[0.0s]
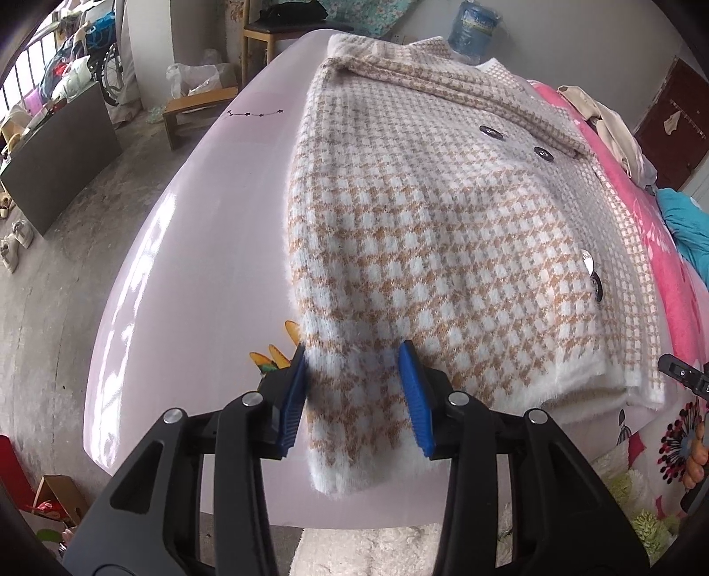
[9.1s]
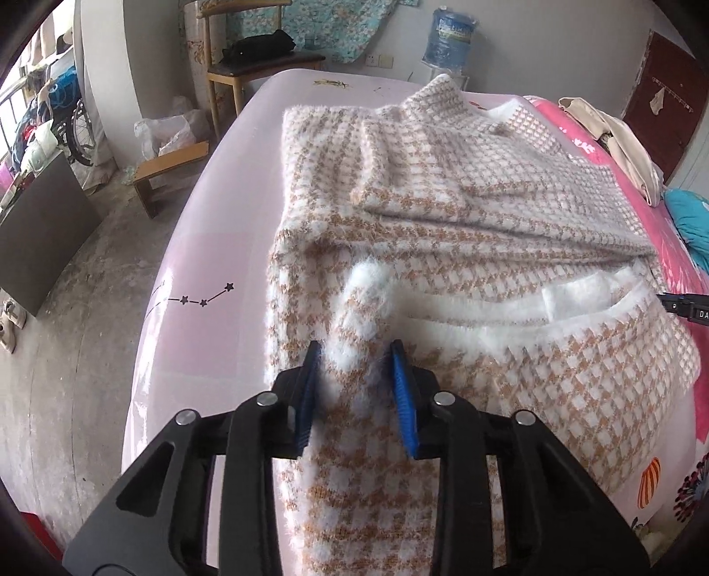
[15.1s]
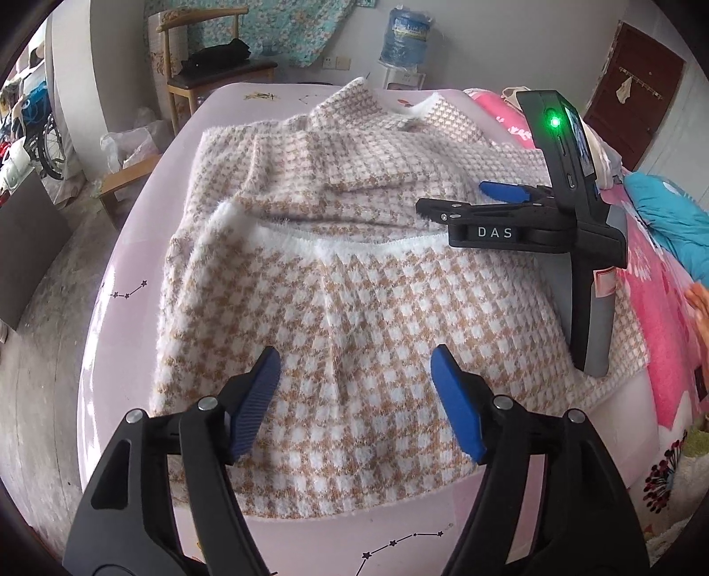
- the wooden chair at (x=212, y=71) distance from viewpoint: 70.1 centimeters.
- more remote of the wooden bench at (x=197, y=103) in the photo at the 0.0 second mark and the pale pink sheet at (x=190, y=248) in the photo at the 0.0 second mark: The wooden bench.
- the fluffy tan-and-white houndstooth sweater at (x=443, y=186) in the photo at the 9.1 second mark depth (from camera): 16.2 centimeters.
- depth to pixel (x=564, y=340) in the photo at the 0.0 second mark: 11.9 centimeters.
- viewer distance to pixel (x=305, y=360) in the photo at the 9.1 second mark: 10.2 centimeters.
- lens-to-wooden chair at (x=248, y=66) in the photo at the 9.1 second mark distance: 67.6 centimeters.
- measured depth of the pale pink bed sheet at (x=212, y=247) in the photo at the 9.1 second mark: 16.2 centimeters.
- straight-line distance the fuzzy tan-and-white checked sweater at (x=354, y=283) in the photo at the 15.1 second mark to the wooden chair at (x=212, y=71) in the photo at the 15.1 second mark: 112.3 centimeters.
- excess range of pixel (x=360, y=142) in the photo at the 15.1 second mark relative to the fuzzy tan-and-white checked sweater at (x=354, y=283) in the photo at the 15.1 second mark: 8.4 centimeters.
